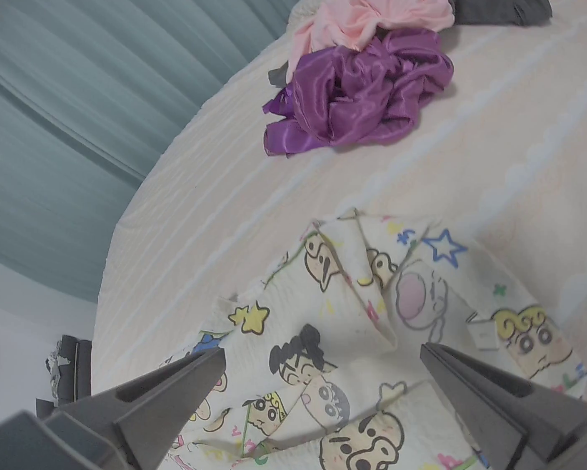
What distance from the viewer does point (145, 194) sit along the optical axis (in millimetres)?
827

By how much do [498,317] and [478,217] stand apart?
6.3 cm

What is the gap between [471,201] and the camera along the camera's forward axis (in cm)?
11.5

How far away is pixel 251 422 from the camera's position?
0.14m

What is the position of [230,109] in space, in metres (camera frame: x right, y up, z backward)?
(-0.183, 0.350, -0.557)

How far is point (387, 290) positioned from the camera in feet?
0.42

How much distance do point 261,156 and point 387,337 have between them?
27.6 centimetres

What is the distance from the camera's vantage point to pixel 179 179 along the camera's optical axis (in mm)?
538

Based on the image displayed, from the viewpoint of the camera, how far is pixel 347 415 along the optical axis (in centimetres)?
10.7

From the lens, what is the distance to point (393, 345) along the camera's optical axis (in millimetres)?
105

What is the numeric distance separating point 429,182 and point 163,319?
37.5 cm

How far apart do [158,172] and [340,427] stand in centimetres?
102.1

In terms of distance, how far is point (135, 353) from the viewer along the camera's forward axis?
0.32m

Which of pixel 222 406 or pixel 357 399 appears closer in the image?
pixel 357 399

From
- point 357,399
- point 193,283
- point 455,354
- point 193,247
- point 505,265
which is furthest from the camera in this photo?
point 193,247

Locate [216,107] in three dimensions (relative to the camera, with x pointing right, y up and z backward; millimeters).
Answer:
(-287, 456, -704)

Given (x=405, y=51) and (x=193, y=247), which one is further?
(x=193, y=247)

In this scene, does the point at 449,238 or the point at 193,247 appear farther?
the point at 193,247

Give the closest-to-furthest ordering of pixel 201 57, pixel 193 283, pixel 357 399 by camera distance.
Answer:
pixel 357 399, pixel 193 283, pixel 201 57

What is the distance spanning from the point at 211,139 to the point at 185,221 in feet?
0.86

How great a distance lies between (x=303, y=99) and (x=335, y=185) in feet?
0.31

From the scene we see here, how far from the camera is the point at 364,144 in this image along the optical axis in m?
0.19

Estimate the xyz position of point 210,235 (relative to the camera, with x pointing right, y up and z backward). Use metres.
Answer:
(-0.116, 0.000, -0.295)
